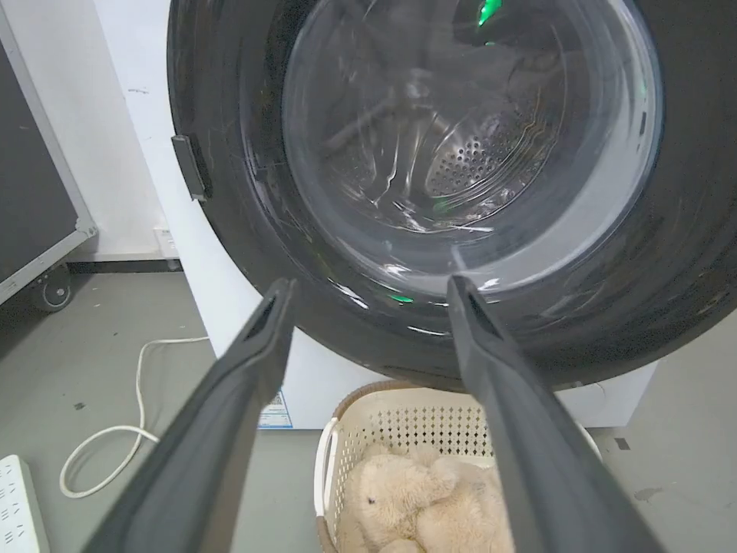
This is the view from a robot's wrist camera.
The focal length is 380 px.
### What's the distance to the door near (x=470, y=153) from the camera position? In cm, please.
40.2 centimeters

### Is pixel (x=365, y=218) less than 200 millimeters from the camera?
no

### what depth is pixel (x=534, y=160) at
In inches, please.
15.6 inches

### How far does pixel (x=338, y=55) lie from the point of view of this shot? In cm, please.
34.5 centimeters

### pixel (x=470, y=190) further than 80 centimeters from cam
no

